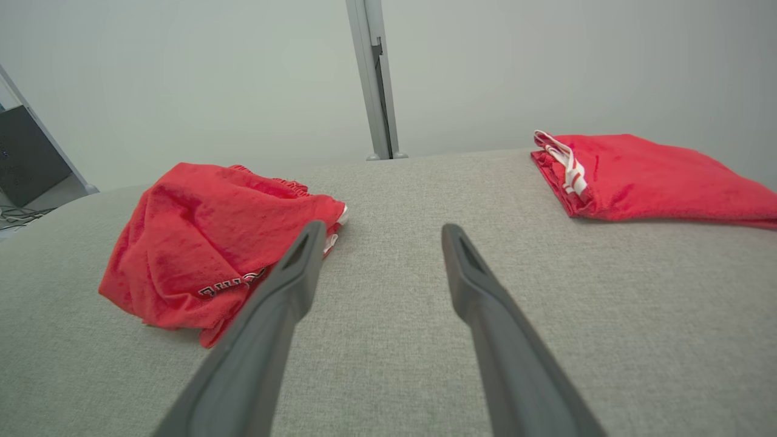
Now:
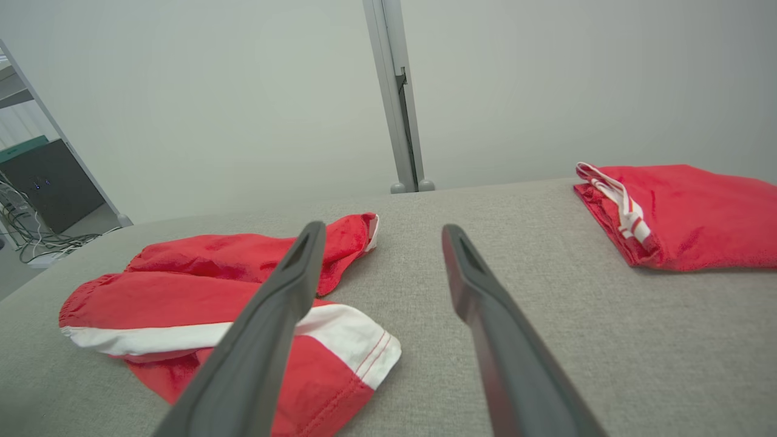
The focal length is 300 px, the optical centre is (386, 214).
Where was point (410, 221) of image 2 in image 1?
[380, 183]
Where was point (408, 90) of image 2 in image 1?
[384, 62]
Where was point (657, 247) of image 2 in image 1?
[591, 198]
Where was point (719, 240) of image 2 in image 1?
[646, 194]
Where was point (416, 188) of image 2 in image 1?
[390, 157]
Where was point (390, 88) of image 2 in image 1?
[367, 61]
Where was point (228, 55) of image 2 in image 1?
[200, 18]
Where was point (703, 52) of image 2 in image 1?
[660, 35]
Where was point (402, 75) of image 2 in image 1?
[378, 46]
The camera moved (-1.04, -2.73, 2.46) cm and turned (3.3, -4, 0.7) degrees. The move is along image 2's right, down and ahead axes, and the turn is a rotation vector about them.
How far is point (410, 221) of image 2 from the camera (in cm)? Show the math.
Match in image 1: (380, 183)
Lens distortion: small
With the camera's turn undone = (380, 183) rotated by (-3.3, 4, -0.7) degrees = (401, 200)
Shift in y = 200 − 221 = -21 px
Pixels from centre = 200 − 214 = -14 px
Depth = (focal length × move down − pixels from centre × move ahead) / shift = (300 × (-2.73) − (-14) × 2.46) / (-21) = (-819 − (-34.44)) / (-21) = -784.56 / (-21) = 37.4 cm
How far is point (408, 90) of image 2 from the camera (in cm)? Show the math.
Match in image 1: (384, 62)
Lens distortion: small
With the camera's turn undone = (384, 62) rotated by (-3.3, 4, -0.7) degrees = (403, 83)
Shift in y = 83 − 90 = -7 px, too small to triangulate
Depth ≈ 64.5 cm
